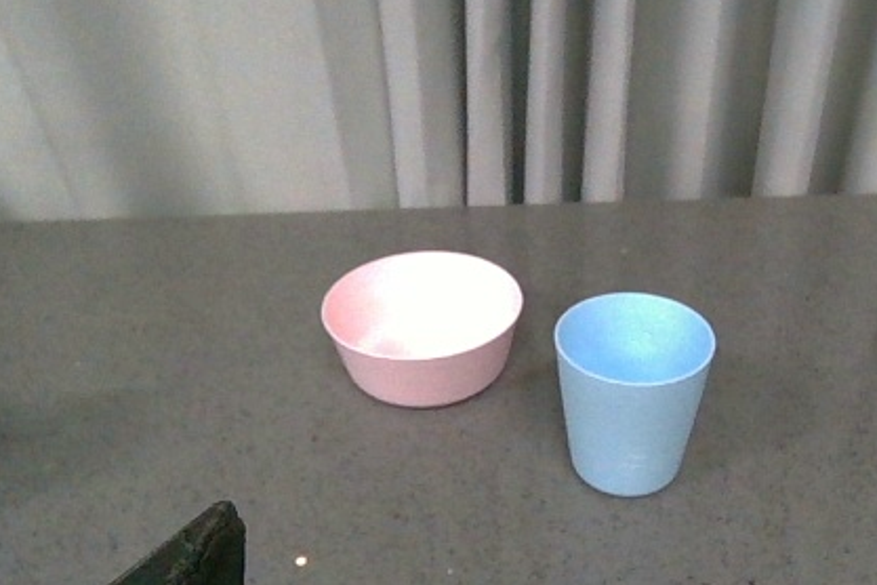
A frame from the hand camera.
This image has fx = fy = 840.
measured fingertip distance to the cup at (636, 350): 0.35m
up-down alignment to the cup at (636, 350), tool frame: 0.16m down
